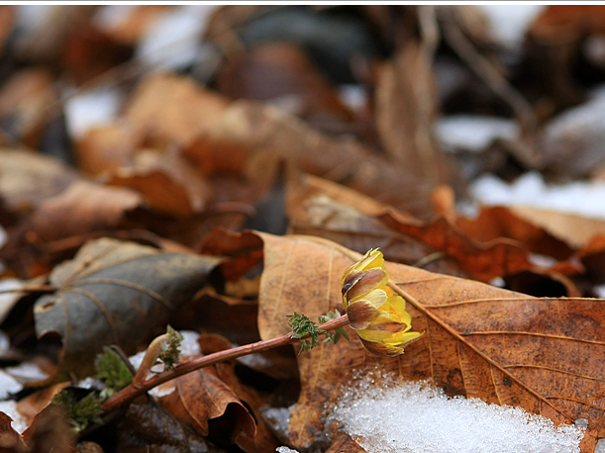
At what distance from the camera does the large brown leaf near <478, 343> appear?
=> 28.2 cm
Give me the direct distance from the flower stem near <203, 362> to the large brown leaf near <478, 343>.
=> 9.2 cm
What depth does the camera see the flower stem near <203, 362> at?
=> 26.8 cm
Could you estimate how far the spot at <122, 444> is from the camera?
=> 28.6 cm
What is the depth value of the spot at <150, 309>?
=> 31.2 cm
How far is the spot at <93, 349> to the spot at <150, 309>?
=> 2.5 cm
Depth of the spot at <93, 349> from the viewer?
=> 30.1 cm
